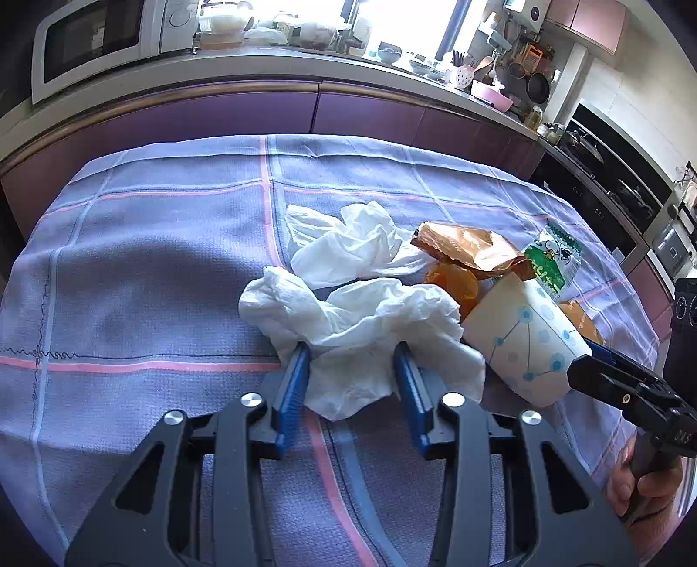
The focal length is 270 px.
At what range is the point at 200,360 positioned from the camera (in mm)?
106

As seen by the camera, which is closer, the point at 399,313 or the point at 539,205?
the point at 399,313

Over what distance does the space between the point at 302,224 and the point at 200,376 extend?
0.325ft

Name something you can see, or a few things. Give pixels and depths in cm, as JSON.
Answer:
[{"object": "tablecloth", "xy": [152, 271], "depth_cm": 11.8}]

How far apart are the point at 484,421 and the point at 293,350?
0.252 feet

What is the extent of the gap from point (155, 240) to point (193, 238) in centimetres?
2.5

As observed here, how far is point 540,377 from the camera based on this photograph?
0.114 meters

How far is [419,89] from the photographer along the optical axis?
54.3cm

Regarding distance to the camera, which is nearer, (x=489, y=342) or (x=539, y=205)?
(x=489, y=342)

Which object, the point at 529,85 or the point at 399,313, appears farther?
the point at 529,85

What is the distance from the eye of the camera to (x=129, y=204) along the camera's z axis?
0.145m

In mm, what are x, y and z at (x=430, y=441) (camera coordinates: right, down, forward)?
(22, 44, 63)

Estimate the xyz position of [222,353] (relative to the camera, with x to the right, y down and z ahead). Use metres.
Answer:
(-0.060, 0.033, 0.111)

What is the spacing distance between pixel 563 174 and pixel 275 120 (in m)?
1.408

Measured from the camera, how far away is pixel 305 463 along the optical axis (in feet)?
0.305

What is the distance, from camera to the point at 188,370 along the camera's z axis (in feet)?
0.332

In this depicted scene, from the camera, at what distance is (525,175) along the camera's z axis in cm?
116.7

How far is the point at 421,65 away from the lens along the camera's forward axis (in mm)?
864
